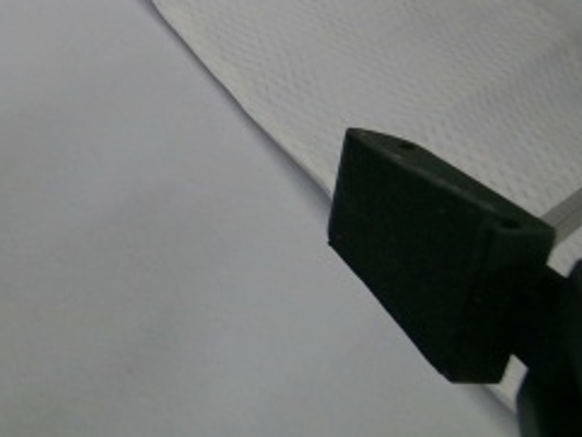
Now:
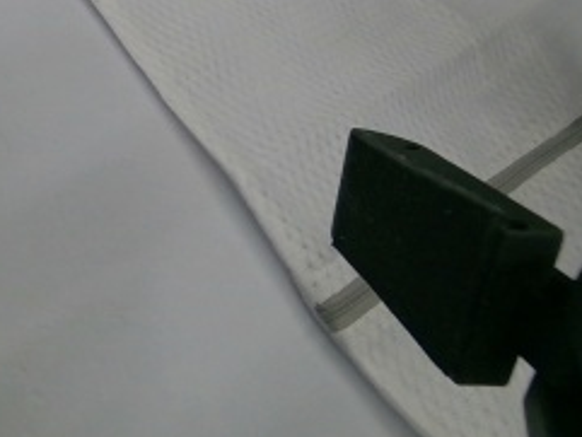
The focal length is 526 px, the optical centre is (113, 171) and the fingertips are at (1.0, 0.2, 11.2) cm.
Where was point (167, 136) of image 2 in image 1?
[250, 146]
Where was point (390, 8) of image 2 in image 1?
[467, 9]
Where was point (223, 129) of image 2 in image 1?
[306, 136]
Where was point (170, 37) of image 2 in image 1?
[245, 51]
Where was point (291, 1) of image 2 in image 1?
[363, 8]
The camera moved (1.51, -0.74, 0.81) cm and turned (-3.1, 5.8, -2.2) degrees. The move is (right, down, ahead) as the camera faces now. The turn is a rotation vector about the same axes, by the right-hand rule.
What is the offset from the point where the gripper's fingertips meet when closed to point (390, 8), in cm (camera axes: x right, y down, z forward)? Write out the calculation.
Same point in image 1: (467, 9)
Lens distortion: small, but the point shifts too little to triangulate reliably
Depth ≈ 30.9 cm
Right of the camera ≈ 16.4 cm
Down from the camera ≈ -9.7 cm
From the fingertips = (right, down, depth) - fingertips = (16.4, -9.7, 30.9) - (1.0, 0.2, 11.2) = (15.4, -9.9, 19.7) cm
Is that point where the fingertips would close? no
